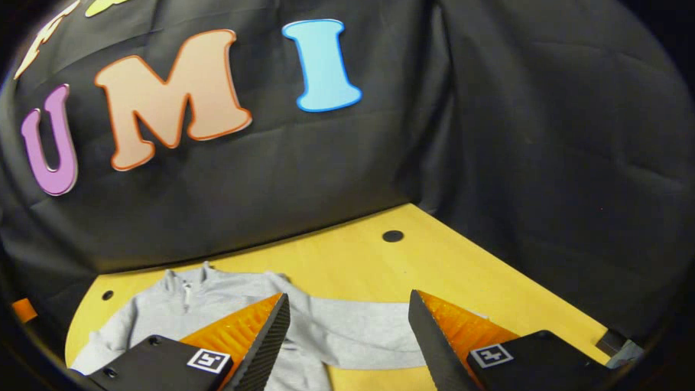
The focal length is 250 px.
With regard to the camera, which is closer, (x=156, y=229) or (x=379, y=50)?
(x=156, y=229)

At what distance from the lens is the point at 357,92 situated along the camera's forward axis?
630 mm

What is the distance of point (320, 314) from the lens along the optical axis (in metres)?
0.38

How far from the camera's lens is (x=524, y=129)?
1.944ft

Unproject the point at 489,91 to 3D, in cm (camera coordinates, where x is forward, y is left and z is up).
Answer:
(64.6, -47.4, 39.1)

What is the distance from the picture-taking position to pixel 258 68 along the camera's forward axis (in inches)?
19.85

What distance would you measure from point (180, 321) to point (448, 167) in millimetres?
928

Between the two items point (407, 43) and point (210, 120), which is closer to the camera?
point (210, 120)

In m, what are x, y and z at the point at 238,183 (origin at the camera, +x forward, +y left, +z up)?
(0.546, 0.262, 0.033)

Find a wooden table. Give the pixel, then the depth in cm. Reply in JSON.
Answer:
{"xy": [392, 272], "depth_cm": 46.1}

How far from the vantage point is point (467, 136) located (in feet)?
2.62

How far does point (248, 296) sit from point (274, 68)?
589mm

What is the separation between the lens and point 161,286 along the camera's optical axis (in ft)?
1.33

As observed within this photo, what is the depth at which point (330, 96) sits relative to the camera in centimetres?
60.2

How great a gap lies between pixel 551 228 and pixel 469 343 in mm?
780

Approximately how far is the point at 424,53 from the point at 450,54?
0.12m

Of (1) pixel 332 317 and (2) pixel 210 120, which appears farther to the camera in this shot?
(2) pixel 210 120

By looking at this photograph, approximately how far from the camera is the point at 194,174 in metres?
0.49
